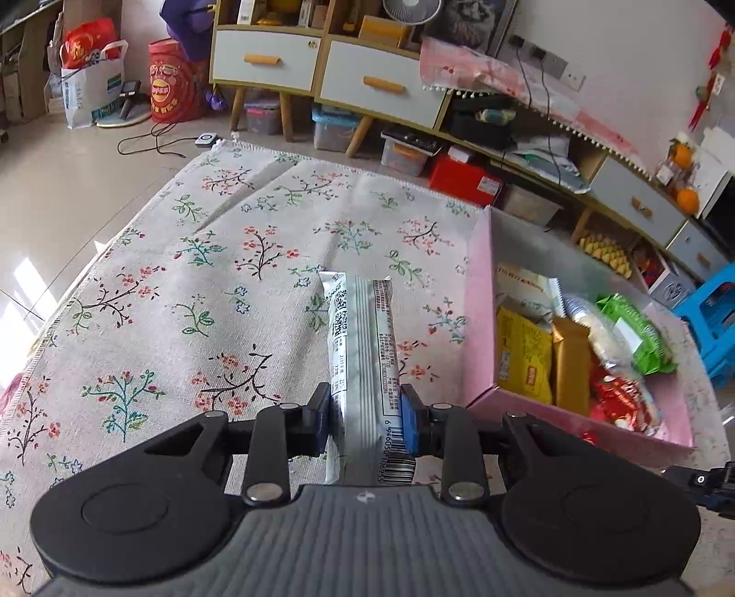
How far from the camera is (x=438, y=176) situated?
3.329ft

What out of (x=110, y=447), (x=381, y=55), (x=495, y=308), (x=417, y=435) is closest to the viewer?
(x=417, y=435)

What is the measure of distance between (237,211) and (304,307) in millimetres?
120

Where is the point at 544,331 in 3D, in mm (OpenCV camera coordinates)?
(144, 15, 247)

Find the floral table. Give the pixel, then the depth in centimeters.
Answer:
(184,284), 21.6 centimeters

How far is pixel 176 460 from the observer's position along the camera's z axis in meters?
0.065

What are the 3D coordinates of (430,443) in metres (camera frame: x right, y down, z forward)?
(0.021, 0.042, 0.102)

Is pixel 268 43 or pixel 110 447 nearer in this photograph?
pixel 110 447

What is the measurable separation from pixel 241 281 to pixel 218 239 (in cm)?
4.9

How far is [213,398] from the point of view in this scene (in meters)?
0.176

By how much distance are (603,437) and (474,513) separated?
197 millimetres

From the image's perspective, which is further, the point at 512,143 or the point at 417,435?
the point at 512,143

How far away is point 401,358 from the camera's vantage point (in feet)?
0.734

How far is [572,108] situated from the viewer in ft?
2.522

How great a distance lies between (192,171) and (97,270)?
0.154 meters

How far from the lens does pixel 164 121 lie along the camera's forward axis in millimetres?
1008

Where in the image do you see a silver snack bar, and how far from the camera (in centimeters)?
(364, 348), 15.2 centimeters

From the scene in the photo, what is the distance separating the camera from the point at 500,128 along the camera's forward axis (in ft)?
2.756

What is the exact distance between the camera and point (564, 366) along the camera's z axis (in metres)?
0.228
